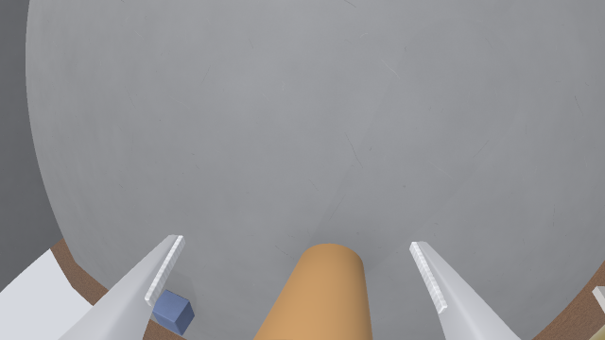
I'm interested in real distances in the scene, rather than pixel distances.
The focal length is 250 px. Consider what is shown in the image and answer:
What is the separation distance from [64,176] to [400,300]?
485 mm

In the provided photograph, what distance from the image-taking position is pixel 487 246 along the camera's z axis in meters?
0.16

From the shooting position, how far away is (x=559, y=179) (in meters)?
0.12

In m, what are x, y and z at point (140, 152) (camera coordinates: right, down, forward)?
(-0.152, -0.016, 0.198)

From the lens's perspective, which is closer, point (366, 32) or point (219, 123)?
point (366, 32)

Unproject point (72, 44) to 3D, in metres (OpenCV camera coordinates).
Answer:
(-0.262, -0.143, 0.169)

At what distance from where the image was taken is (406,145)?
0.481ft

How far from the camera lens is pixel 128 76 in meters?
0.17

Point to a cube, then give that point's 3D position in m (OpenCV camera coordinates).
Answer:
[173,312], at (-0.171, 0.189, 0.261)

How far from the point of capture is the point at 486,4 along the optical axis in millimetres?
98

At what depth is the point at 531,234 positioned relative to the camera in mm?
146

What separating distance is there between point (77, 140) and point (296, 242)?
0.30 meters

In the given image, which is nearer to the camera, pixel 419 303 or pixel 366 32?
pixel 366 32

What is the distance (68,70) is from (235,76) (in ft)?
0.79

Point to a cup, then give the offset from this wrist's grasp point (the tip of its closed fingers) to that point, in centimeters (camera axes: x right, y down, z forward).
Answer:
(321, 298), offset (1.3, 4.5, 3.7)

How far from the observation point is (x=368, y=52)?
0.426 ft

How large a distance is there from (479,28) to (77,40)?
365 millimetres

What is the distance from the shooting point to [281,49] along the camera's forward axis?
14.0cm

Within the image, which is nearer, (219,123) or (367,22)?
(367,22)
